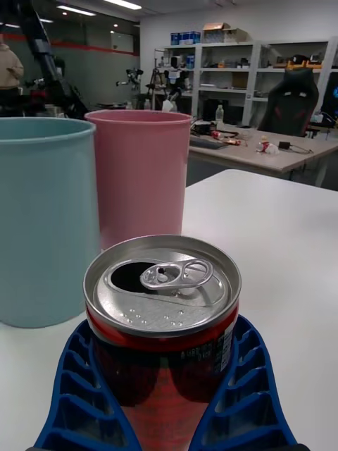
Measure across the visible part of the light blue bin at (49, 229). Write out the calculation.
Actual span ≈ 26.3 cm
Edges: (49, 118), (49, 324)
Apparent span = 324 − 118 = 206 px
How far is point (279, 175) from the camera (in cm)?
140.3
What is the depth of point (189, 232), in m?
0.554
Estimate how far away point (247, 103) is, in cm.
644.4
